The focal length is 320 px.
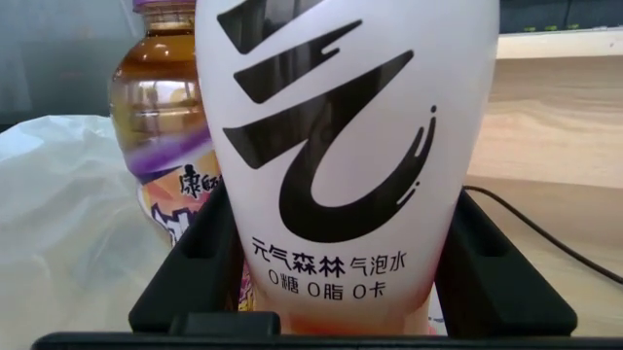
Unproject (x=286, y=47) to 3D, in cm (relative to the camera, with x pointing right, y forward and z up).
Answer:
(-0.4, 5.2, 2.1)

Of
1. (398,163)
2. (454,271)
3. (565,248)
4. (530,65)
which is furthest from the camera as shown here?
(530,65)

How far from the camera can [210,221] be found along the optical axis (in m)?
0.091

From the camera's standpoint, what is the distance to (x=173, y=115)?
0.101 m

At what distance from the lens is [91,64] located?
1.279 feet

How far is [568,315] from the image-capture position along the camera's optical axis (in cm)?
6.3

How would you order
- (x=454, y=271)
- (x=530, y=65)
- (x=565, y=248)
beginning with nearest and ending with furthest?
1. (x=454, y=271)
2. (x=565, y=248)
3. (x=530, y=65)

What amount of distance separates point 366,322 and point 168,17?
118 millimetres

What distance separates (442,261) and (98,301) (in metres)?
0.233

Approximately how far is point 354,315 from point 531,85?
0.377 meters

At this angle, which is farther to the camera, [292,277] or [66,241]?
[66,241]

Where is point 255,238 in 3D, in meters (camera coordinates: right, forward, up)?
(-0.013, 0.077, -0.015)

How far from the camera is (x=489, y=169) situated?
396mm

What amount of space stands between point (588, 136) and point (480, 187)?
0.123 metres

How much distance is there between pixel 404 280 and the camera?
0.257ft

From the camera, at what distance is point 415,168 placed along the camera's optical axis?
0.063m

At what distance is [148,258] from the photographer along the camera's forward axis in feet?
0.779

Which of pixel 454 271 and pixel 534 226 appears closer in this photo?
pixel 454 271

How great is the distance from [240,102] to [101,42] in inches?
16.88

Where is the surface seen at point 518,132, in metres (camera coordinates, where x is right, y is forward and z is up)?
(0.246, 0.370, 0.050)

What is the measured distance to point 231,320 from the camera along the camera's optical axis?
0.060 meters

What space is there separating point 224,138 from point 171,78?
0.166ft

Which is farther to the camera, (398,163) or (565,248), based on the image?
(565,248)
